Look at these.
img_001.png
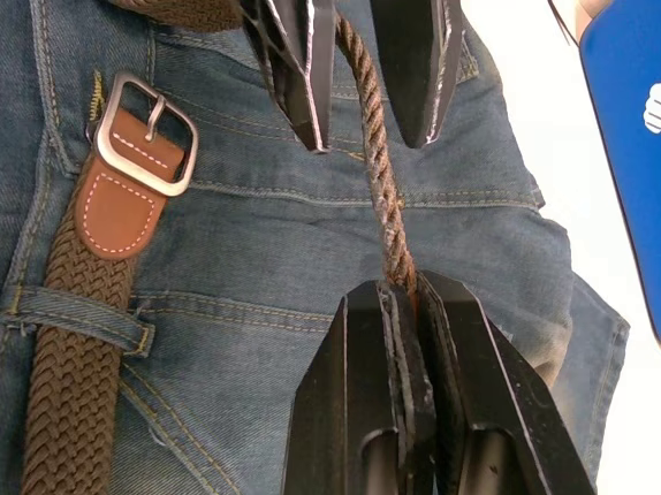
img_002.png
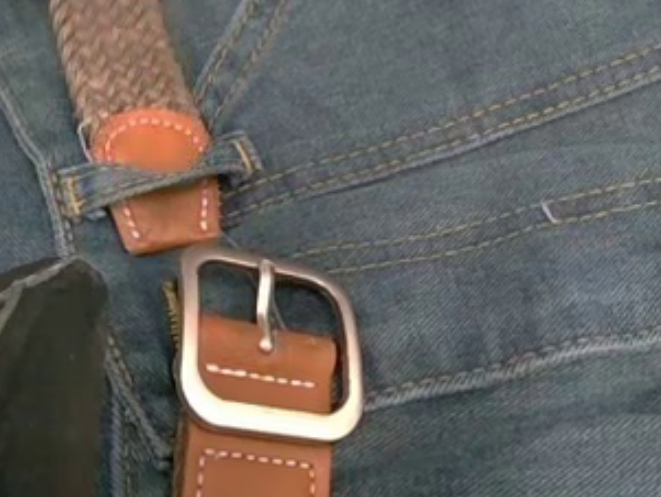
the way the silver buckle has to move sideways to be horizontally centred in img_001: right.
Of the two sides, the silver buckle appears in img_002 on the left.
